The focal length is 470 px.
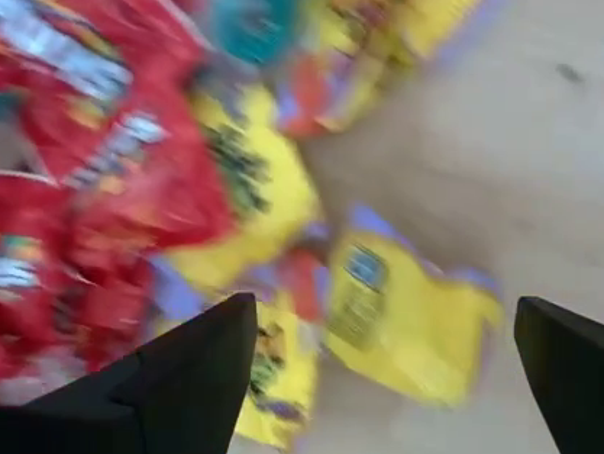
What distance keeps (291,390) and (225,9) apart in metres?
0.134

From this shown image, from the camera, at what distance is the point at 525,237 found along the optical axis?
163mm

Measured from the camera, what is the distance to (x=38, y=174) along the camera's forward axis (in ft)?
0.553

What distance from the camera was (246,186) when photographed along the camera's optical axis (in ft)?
0.522

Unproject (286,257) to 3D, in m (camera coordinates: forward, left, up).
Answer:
(0.163, 0.005, -0.010)

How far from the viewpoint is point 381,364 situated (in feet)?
0.516

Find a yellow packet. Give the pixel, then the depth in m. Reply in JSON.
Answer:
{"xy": [404, 321], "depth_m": 0.152}

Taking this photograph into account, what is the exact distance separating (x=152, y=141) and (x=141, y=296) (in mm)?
56

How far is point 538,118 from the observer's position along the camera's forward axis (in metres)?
0.155

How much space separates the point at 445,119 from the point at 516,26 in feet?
0.123

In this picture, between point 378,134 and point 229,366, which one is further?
point 378,134

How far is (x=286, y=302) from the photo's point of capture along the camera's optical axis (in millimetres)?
168

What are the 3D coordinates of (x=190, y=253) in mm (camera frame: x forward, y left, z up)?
(165, 38, -9)

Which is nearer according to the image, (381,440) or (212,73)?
(212,73)

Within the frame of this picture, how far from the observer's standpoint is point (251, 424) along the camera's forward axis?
18.5 cm

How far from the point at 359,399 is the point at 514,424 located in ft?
0.205

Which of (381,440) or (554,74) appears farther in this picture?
(381,440)

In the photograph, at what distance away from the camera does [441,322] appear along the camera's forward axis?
0.494 ft
